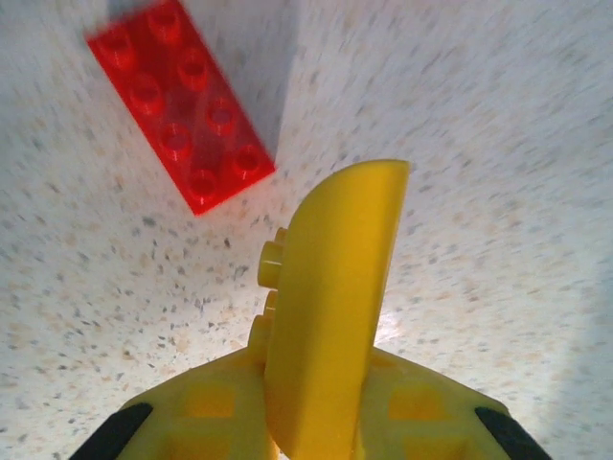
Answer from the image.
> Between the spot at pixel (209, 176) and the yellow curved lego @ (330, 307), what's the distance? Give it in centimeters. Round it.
7
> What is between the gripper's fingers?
A yellow toy brick with a curved end is between the gripper's fingers.
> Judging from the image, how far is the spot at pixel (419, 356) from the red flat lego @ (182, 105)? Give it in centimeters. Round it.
14
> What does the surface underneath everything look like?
Pale with brown and grey speckles
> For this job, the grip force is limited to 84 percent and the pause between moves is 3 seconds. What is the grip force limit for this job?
The grip force limit is 84 percent.
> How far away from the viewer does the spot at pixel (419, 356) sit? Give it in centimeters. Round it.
16
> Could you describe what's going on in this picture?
A gripper with yellow fingers is holding a yellow toy brick with a curved end and studs along one side. A red studded toy brick lies on the pale speckled surface nearby.
